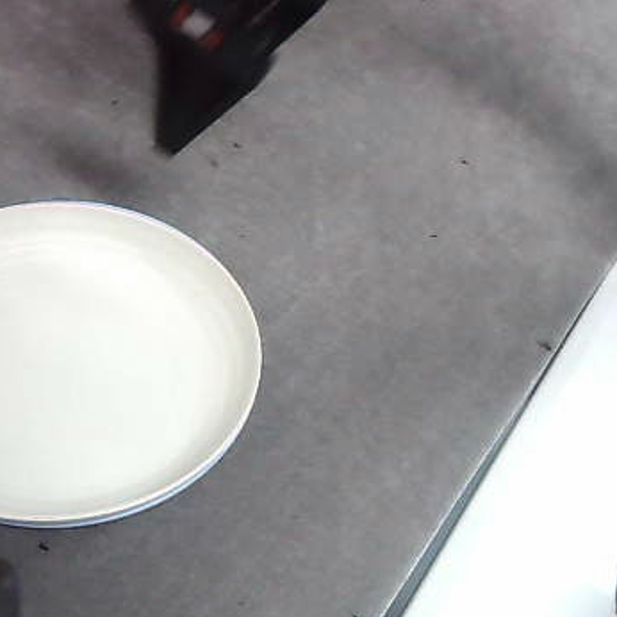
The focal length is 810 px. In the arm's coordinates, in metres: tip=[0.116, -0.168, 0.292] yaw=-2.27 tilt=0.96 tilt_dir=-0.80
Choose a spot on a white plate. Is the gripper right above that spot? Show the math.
White plate: pixel (49, 362)
Where the gripper would land: below the image
Offset right in the image ≈ -0.114 m
Offset up in the image ≈ 0.212 m
Image right, in the arm's axes = (cos(yaw), sin(yaw)) = (cos(-2.27), sin(-2.27)) = (-0.644, -0.765)
Image up, in the arm's axes = (-sin(yaw), cos(yaw)) = (0.765, -0.644)
Move = offset right × image right + offset up × image up = -0.114 × (-0.644, -0.765) + 0.212 × (0.765, -0.644) = (0.236, -0.049) m
New position = tip + move = (0.116, -0.168) + (0.236, -0.049) = (0.352, -0.217) m
Length of the move = √(0.236² + (-0.049)²) = 0.241 m
Lined up (within 0.02 m)? 0.241 ≥ 0.02, so no
